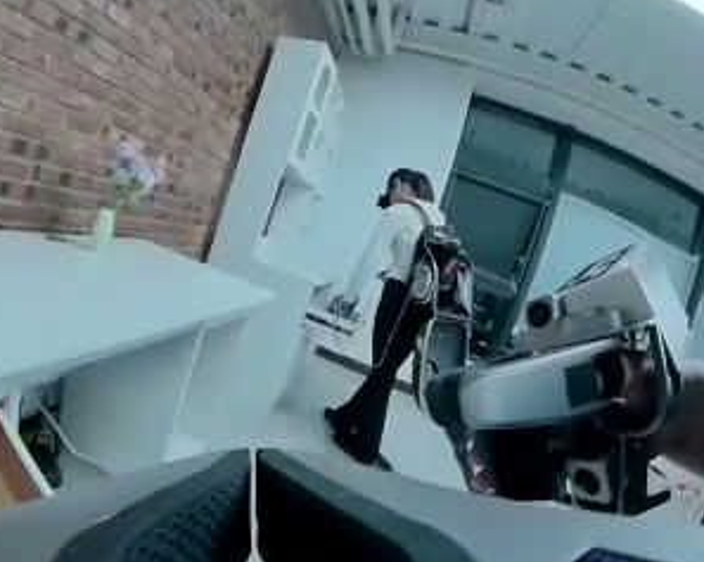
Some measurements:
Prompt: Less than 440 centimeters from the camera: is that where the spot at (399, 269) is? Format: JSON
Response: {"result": true}

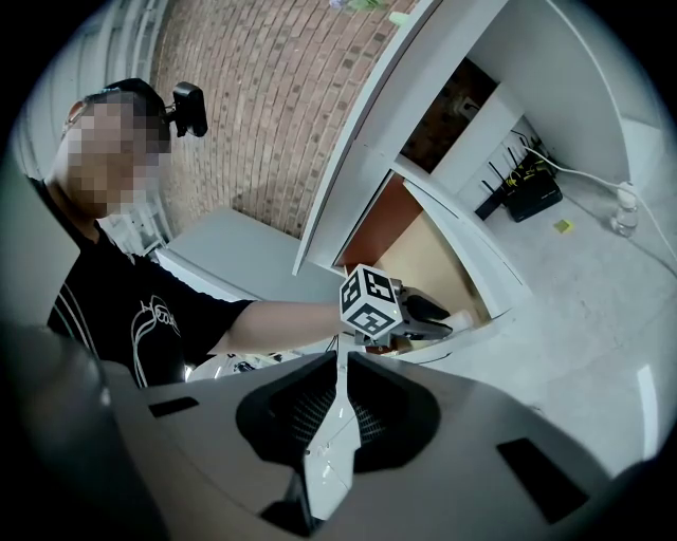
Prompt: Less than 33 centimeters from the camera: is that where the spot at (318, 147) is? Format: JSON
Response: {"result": false}

